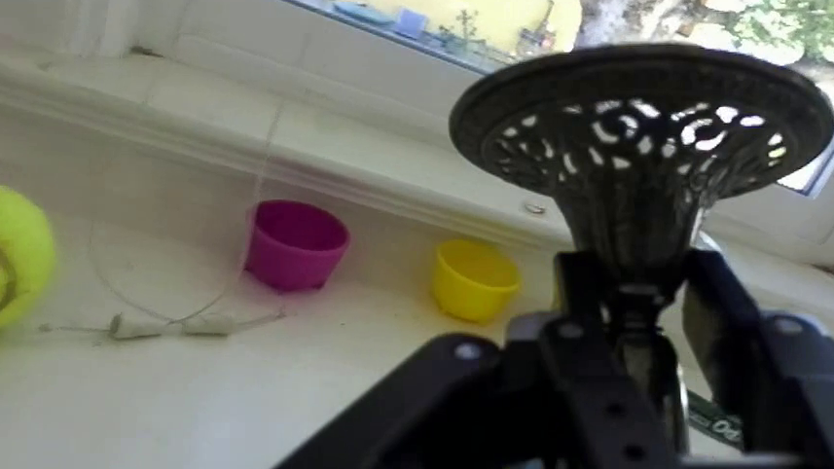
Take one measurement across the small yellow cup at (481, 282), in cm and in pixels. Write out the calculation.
Actual span ≈ 5.8 cm
Edge pixels: (431, 273), (519, 289)
Span in the image = √((519 - 431)² + (289 - 273)²) = 89 px
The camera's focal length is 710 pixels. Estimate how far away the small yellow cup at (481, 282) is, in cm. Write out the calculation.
Distance = focal length × actual span / span in the image = 710 × 5.8 / 89 = 46.3 cm
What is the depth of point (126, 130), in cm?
41.1
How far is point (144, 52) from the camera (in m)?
0.46
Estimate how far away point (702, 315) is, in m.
0.15
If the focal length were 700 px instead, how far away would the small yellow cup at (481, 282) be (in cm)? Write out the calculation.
Distance = focal length × actual span / span in the image = 700 × 5.8 / 89 = 45.6 cm
